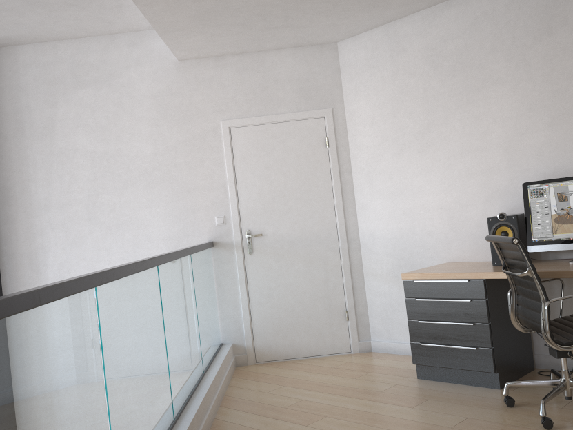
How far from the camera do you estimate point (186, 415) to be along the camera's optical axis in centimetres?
341

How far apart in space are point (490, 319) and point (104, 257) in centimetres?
325

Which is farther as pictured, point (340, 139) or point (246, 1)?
point (340, 139)

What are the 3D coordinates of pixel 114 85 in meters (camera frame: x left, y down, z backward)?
(1.51, -1.13, -5.35)

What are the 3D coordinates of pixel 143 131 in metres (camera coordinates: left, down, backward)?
(1.25, -0.73, -5.35)

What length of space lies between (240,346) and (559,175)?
2906 mm

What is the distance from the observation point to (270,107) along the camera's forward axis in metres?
5.32

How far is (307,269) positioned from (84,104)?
2.43 meters

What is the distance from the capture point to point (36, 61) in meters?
5.37

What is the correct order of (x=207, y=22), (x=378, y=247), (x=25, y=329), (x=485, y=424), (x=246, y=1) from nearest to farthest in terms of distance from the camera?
(x=25, y=329) → (x=485, y=424) → (x=246, y=1) → (x=207, y=22) → (x=378, y=247)

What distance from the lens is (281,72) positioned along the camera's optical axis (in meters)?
5.32

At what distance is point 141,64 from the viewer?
5348 mm

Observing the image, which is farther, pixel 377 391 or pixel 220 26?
pixel 220 26

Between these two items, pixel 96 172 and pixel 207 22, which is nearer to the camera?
pixel 207 22

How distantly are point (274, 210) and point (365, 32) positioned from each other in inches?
66.5

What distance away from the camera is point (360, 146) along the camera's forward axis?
5.22 meters

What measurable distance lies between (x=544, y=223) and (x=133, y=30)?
3698 millimetres

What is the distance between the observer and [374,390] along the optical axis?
4.16m

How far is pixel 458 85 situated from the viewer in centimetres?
452

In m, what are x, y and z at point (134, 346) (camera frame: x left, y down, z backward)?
(0.67, 0.58, -2.71)

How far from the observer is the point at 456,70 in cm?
452

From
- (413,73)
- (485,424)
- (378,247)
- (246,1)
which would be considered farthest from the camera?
(378,247)

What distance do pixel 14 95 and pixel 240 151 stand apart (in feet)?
6.75
